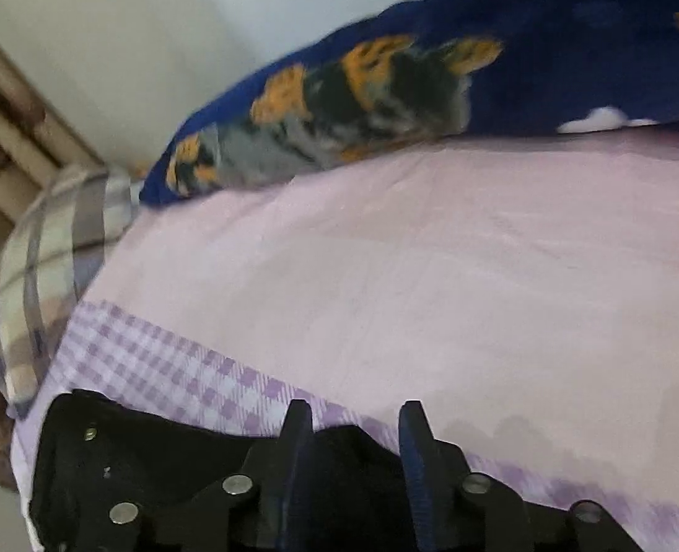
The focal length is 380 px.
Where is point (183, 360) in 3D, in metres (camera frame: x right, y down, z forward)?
(-0.131, 0.068, 0.294)

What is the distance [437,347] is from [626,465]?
0.114 meters

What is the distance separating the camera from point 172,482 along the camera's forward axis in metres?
0.180

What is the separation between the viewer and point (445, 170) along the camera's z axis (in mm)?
276

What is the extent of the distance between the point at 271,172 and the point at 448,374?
283 millimetres

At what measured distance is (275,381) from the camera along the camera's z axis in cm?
23.2

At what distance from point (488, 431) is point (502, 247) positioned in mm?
109

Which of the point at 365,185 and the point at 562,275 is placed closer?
the point at 562,275

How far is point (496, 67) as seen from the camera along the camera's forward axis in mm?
212

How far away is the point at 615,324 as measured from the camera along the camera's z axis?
5.93 inches

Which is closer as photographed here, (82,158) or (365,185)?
(365,185)

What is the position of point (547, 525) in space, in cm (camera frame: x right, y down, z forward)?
(4.5, 5.3, 6.0)

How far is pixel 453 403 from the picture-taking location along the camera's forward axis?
0.561ft

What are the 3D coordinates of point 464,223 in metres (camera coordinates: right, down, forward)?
(0.080, -0.035, 0.237)

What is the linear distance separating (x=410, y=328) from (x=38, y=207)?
0.837m

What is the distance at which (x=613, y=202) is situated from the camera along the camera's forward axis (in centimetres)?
19.0

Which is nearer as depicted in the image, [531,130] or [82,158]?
[531,130]

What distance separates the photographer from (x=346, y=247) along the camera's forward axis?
0.909 feet

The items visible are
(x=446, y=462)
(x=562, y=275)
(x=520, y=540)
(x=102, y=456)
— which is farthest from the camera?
(x=102, y=456)

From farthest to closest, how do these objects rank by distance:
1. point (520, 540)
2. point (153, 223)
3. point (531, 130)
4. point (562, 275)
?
point (153, 223) → point (531, 130) → point (562, 275) → point (520, 540)

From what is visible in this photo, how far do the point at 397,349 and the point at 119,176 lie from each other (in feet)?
2.264

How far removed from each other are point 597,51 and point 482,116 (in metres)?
0.101

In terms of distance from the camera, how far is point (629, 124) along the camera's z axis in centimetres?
19.3
